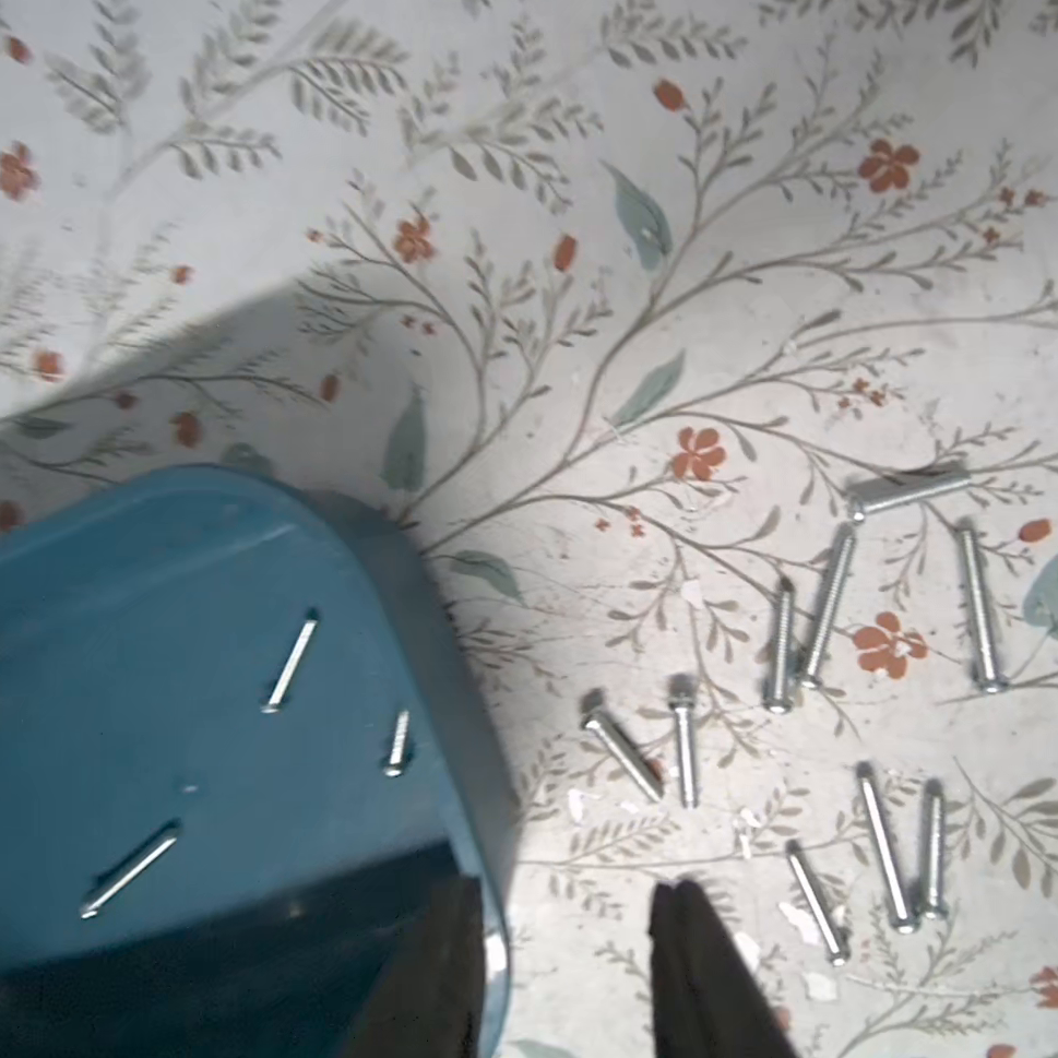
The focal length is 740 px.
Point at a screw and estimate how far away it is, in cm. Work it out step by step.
Position in the image: (848, 537)
Edge pixels: (808, 687), (849, 525)
Size in the image = sqrt((849 - 808)^2 + (687 - 525)^2) = 167 px
Physical size ≈ 4.6 cm
Depth = focal length * physical size / size in the image = 740 * 4.6 / 167 = 20.4 cm
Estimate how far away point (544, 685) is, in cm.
23.6
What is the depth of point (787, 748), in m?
0.224
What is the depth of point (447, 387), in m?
0.233
